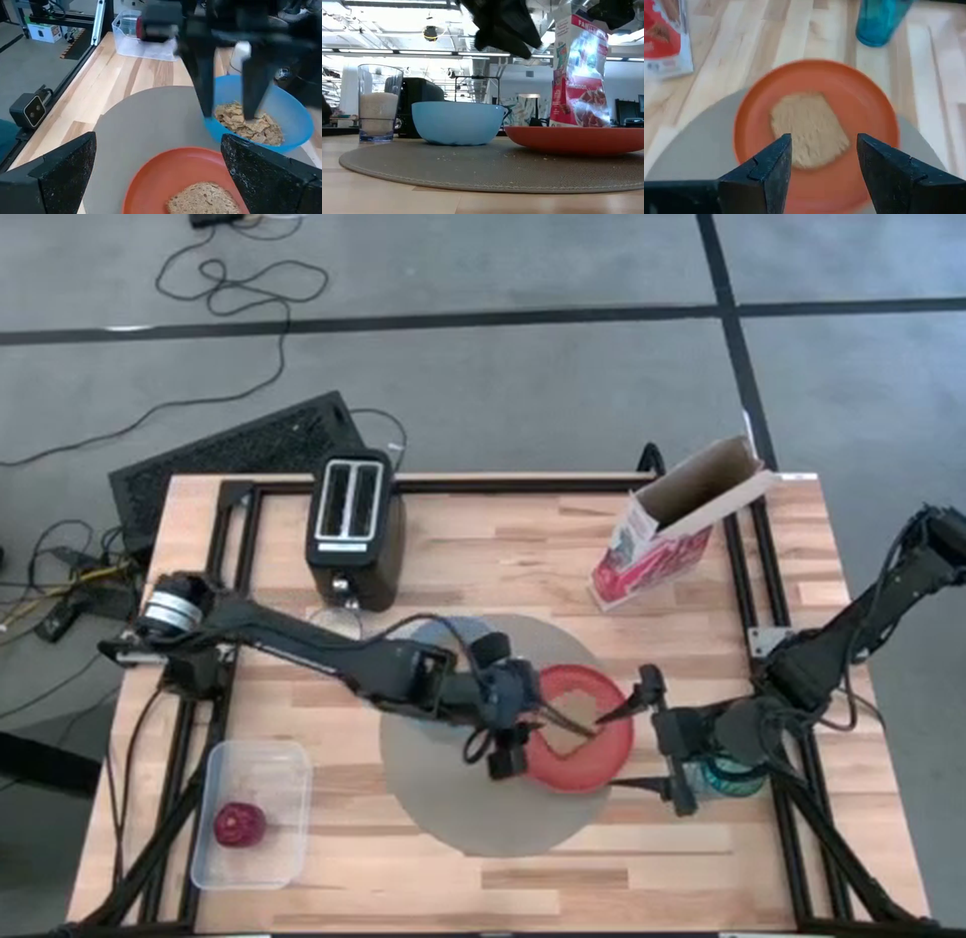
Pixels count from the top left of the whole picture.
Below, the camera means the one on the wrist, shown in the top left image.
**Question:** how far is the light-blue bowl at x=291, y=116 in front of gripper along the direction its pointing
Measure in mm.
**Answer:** 212 mm.

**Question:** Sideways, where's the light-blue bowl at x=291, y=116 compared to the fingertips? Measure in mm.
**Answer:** Right: 248 mm.

